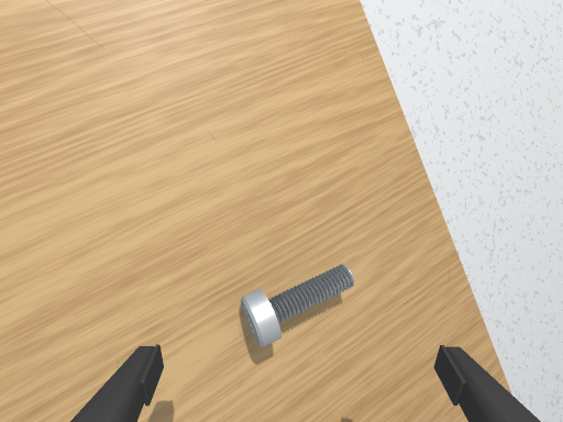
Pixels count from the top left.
Report fingertip-to-bolt located at (291, 302) range.
A) 0.03 m B) 0.06 m
B
the spot at (560, 55) relative to the jaws, all three axes please
A) left 0.25 m, down 0.11 m, forward 0.24 m B) right 0.25 m, up 0.11 m, forward 0.24 m C) right 0.25 m, down 0.11 m, forward 0.24 m D) left 0.25 m, up 0.11 m, forward 0.24 m
B
The spot at (252, 418): how do the jaws need to move on all three axes to get there?
A) right 0.02 m, down 0.10 m, forward 0.04 m B) left 0.02 m, down 0.10 m, forward 0.04 m C) left 0.02 m, up 0.10 m, forward 0.04 m D) right 0.02 m, up 0.10 m, forward 0.04 m
B
whats the distance to the spot at (378, 225) from the gripper fingers
A) 0.07 m B) 0.13 m
B
